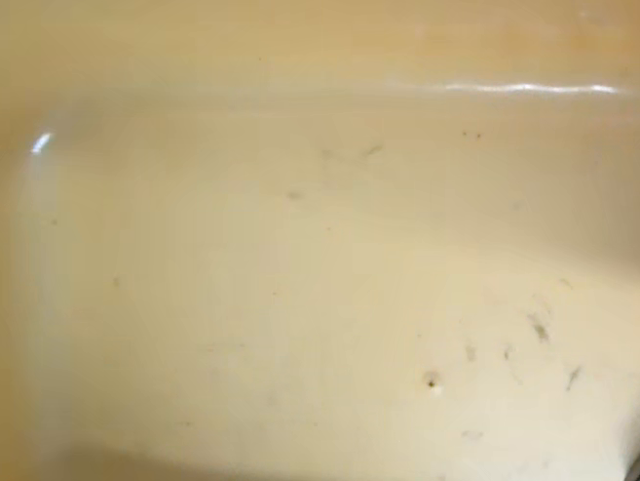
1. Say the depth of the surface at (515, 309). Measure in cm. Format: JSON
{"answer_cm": 14.7}
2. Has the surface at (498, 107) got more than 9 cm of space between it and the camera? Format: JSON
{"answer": true}
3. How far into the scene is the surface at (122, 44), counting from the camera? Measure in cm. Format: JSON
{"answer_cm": 18.7}
